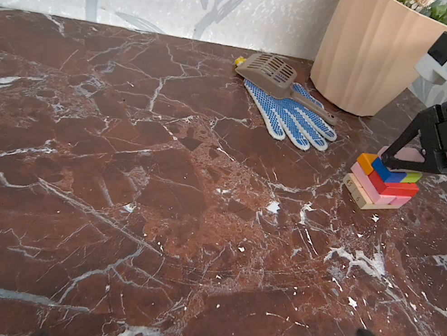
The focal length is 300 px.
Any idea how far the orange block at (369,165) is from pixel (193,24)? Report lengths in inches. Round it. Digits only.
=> 16
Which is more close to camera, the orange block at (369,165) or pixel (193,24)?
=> orange block at (369,165)
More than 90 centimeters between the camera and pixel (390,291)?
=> nope
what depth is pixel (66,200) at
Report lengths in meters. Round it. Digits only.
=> 0.29
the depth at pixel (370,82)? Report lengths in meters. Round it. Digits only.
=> 0.55
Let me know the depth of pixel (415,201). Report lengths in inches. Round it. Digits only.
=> 19
